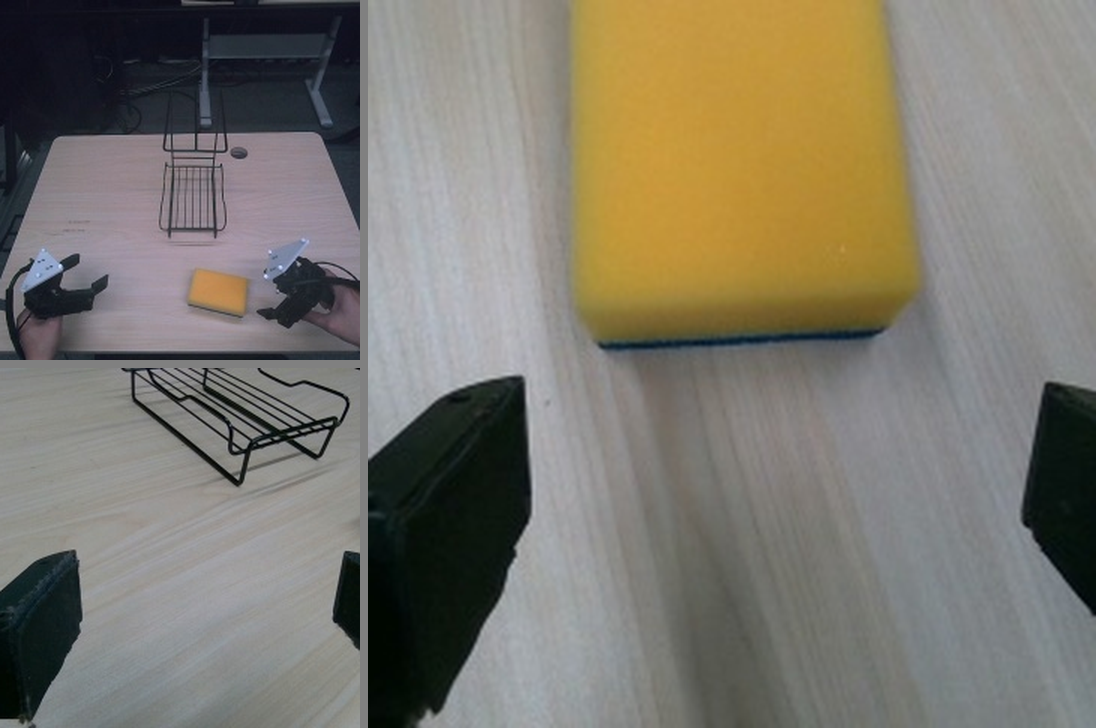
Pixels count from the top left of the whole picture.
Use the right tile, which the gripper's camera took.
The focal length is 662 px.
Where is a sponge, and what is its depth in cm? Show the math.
Pixel: (742, 168)
Edges: (572, 172), (906, 172)
Size in the image = 906 - 572 = 334 px
Actual size ≈ 6.9 cm
Depth = focal length × actual size / size in the image = 662 × 6.9 / 334 = 13.7 cm
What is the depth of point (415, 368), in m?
0.160
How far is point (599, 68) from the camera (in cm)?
13.9
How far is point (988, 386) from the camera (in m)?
0.162
